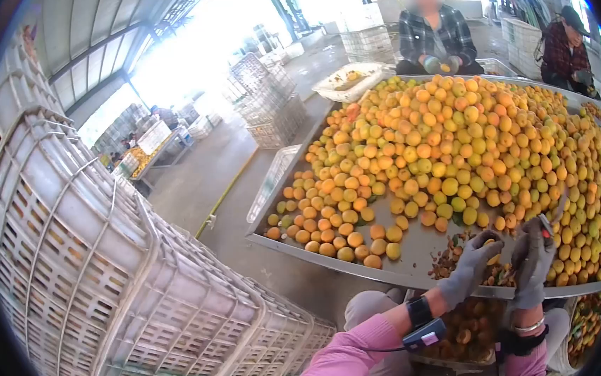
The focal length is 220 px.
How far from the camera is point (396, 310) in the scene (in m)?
0.289

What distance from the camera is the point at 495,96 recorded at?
0.393 m

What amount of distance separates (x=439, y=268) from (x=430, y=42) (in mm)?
1222

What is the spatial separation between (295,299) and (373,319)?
2.326 ft

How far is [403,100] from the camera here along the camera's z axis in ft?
1.956

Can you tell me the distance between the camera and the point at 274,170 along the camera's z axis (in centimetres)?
122.4

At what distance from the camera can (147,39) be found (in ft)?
24.078

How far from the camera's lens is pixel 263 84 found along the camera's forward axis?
5.224 feet

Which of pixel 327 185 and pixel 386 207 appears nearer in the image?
pixel 386 207

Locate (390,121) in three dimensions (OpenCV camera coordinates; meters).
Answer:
(0.293, -0.214, 0.637)

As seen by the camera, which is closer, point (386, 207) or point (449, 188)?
point (449, 188)

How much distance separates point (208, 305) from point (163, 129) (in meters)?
3.280

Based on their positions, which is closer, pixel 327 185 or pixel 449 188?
pixel 449 188

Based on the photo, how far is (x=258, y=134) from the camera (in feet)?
6.033

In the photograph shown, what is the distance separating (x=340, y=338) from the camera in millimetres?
296

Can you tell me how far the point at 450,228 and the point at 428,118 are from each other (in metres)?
0.316

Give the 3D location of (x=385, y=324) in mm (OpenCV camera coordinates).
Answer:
(135, 222, 280)

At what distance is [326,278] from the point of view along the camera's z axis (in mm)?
936

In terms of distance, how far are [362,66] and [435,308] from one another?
125.8cm

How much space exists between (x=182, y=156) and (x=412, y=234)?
11.699ft

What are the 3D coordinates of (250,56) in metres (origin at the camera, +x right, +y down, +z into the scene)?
(-0.425, -1.084, 1.521)
